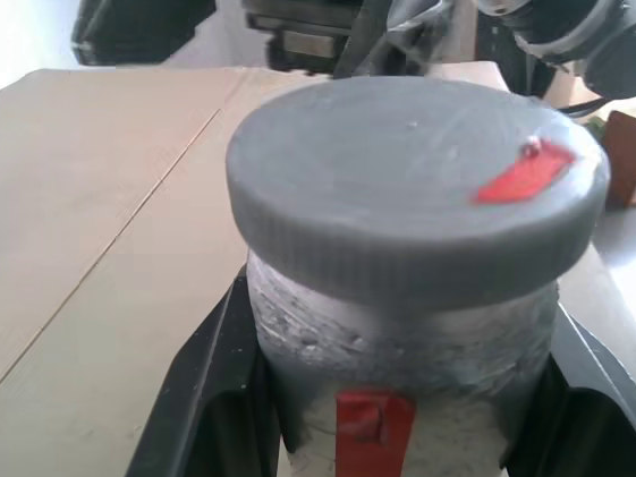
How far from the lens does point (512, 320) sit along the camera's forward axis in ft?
0.180

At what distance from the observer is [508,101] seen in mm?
65

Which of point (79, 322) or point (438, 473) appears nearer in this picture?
point (438, 473)

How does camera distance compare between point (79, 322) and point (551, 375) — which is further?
point (79, 322)

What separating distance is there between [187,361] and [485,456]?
0.046 m

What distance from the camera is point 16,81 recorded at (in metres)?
0.779

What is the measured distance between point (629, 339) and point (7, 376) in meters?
0.386

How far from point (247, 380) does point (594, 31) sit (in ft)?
0.920

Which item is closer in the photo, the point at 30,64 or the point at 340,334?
the point at 340,334

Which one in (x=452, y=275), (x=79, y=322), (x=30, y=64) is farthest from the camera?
(x=30, y=64)

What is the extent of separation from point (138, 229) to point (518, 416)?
38.1 cm

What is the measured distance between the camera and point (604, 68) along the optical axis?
257 mm

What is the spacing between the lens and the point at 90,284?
34.4 cm

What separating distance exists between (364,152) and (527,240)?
0.023m

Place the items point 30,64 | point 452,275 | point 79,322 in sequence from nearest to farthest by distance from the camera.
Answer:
point 452,275, point 79,322, point 30,64

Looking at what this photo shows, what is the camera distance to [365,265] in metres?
0.052

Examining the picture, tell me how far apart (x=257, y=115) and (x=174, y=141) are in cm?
49.9

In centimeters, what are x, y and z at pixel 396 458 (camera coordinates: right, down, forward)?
(1.1, 3.1, 6.3)

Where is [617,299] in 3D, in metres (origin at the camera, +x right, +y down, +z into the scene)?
(0.197, 0.040, 0.282)

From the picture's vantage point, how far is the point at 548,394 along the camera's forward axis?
0.203ft

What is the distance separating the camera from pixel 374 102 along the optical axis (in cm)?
6.6

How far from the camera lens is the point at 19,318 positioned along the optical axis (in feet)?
1.058

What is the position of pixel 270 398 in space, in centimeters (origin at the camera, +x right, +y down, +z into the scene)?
(-0.7, 2.5, 6.8)
